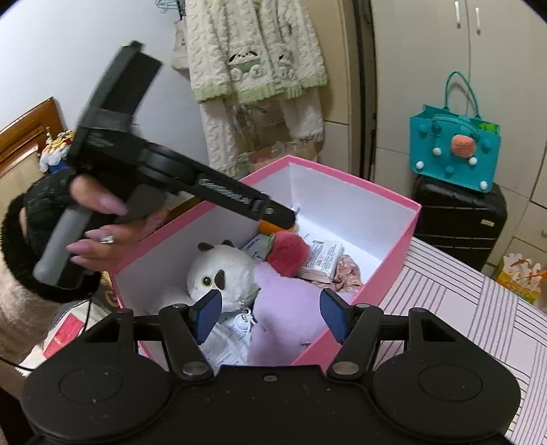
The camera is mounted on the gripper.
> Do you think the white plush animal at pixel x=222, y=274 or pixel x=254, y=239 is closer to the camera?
the white plush animal at pixel x=222, y=274
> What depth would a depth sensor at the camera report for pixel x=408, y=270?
313 millimeters
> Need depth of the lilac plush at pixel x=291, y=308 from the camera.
229 millimeters
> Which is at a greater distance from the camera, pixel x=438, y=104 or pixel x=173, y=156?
pixel x=438, y=104
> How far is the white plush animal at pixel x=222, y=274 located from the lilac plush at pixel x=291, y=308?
76 millimeters
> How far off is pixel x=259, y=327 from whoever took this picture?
240 millimeters
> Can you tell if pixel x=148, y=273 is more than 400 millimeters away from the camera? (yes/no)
no
